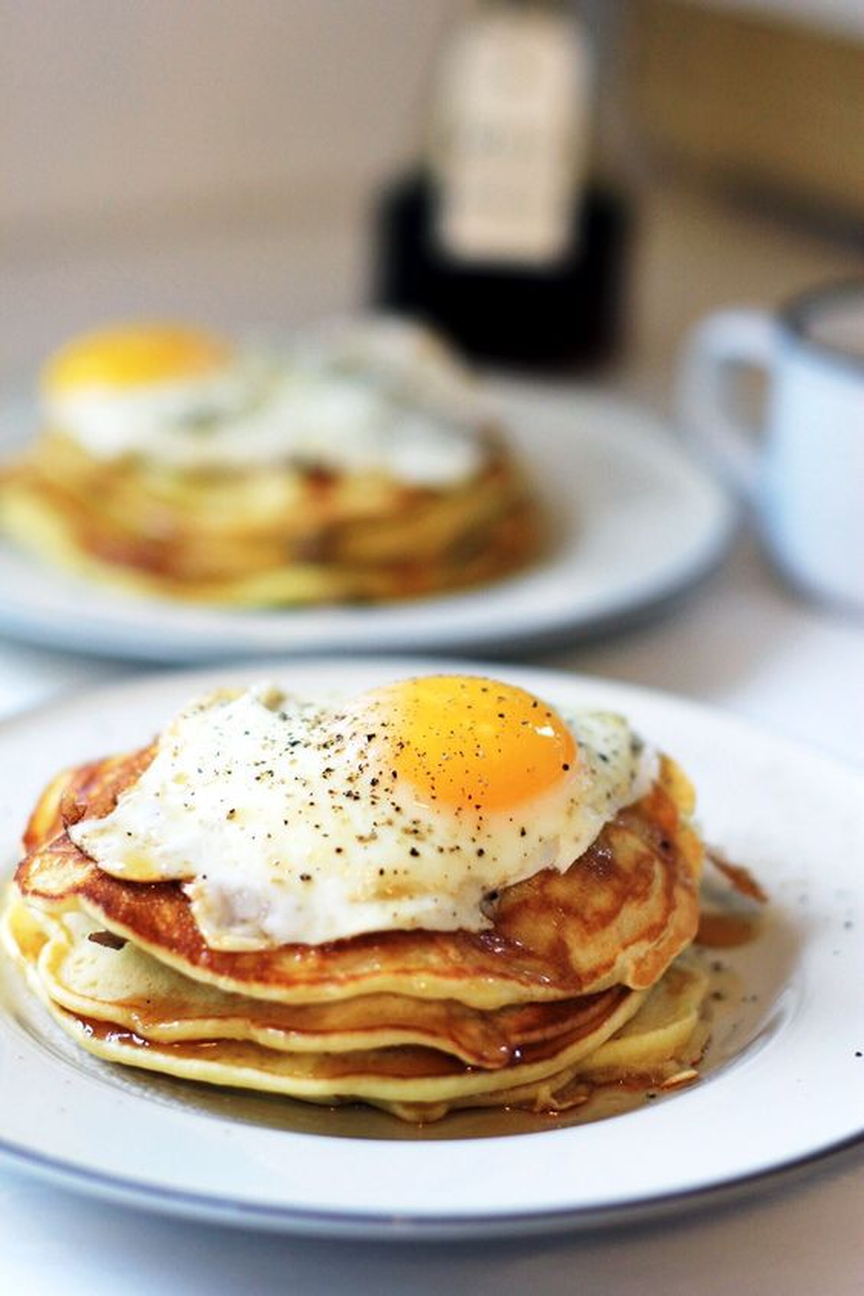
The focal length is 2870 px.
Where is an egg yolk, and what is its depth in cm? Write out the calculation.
Position in the image: (472, 742)
Opposite edges: (366, 713), (575, 765)
Apparent size = sqrt((575 - 366)^2 + (765 - 713)^2) = 215 px
True size: about 3.9 cm
Distance = focal length * true size / apparent size = 2870 * 3.9 / 215 = 52.1 cm
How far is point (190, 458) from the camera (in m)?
0.785
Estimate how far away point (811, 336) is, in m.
0.788
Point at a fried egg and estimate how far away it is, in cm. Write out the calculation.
Position in the image: (363, 805)
Opposite edges: (78, 841), (648, 768)
Apparent size = sqrt((648 - 78)^2 + (841 - 768)^2) = 575 px
True size: about 10.3 cm
Distance = focal length * true size / apparent size = 2870 * 10.3 / 575 = 51.4 cm
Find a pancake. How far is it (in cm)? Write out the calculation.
Position in the image: (415, 964)
Opposite edges: (25, 895), (696, 922)
Apparent size = sqrt((696 - 25)^2 + (922 - 895)^2) = 672 px
True size: about 11.9 cm
Distance = focal length * true size / apparent size = 2870 * 11.9 / 672 = 50.8 cm
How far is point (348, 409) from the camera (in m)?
0.802
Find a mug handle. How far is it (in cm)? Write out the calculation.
Position in the image: (719, 389)
Opposite edges: (729, 311), (733, 486)
Apparent size = sqrt((733 - 729)^2 + (486 - 311)^2) = 175 px
True size: about 5.3 cm
Distance = focal length * true size / apparent size = 2870 * 5.3 / 175 = 86.9 cm
